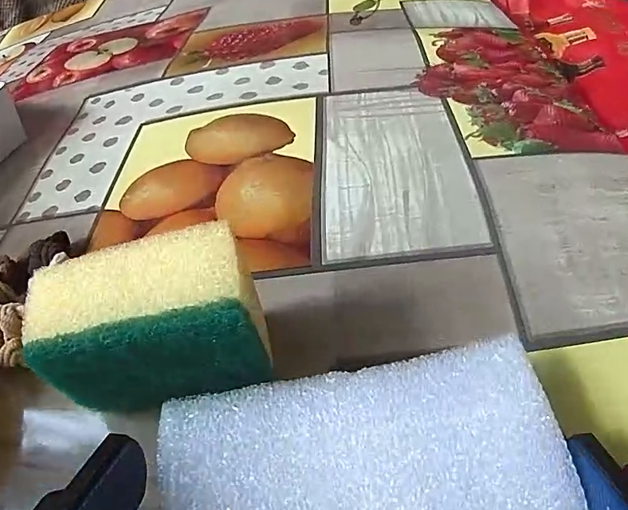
> Pixel (512, 68) is how far from the camera (cm)?
Roughly 24.7 cm from the viewpoint.
> what is distance between pixel (206, 480) and pixel (512, 68)
(in cm)
It's about 25.4 cm.
> How far apart are pixel (554, 395) and pixel (572, 100) in real space, point to point (cm)?
roughly 16.7 cm
> Distance of pixel (432, 52) from camera < 20 cm?
No.
